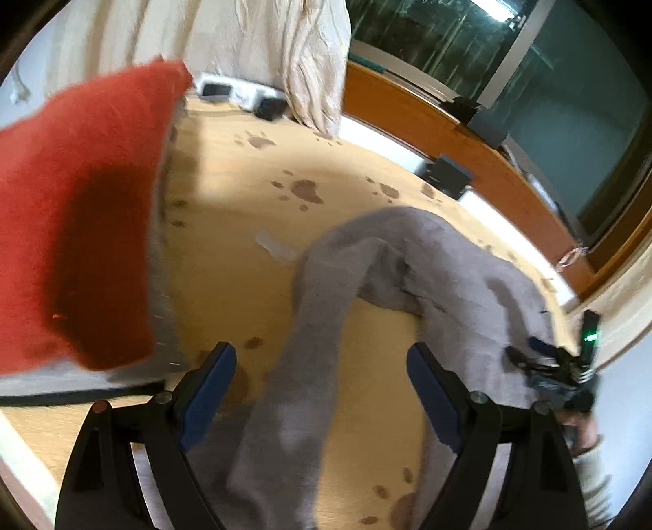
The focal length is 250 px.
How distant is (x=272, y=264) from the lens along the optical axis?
213 millimetres

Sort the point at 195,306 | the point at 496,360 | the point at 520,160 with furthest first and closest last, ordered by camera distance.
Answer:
the point at 520,160 > the point at 496,360 > the point at 195,306

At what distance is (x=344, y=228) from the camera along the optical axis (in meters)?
0.267

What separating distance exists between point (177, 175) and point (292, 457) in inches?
11.36

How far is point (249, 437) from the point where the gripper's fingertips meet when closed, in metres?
0.066

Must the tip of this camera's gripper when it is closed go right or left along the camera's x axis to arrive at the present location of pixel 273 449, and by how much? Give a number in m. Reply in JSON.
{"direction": "left", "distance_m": 0.025}

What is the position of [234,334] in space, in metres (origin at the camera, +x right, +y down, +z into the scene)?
(-0.061, 0.041, 0.165)

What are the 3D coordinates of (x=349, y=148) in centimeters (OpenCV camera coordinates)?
(5.4, -24.7, 43.9)

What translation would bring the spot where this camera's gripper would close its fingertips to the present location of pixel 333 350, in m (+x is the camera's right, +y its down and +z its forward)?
(0.008, 0.009, 0.013)

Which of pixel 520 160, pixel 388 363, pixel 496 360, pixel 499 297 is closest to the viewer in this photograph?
pixel 388 363

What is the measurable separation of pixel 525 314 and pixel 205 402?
1.564ft

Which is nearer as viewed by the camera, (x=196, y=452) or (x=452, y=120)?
(x=196, y=452)

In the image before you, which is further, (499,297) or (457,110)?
(457,110)

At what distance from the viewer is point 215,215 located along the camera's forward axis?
0.727ft

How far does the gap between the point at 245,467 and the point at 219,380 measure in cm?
5.9

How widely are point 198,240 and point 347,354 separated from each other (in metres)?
0.157

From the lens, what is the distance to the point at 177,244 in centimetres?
18.8

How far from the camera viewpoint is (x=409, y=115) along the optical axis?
1.325ft

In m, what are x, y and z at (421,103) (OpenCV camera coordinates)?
(0.197, -0.339, 0.376)

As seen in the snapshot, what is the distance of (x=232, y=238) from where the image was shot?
0.214 m

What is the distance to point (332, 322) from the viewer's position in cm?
15.1

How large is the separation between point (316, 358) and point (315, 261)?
79mm

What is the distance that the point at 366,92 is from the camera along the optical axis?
1.284 feet

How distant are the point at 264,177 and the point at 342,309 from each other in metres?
0.207

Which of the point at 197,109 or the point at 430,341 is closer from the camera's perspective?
the point at 430,341

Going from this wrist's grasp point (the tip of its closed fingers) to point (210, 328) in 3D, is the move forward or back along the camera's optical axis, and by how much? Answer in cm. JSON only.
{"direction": "forward", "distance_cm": 3.0}

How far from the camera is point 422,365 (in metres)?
0.095
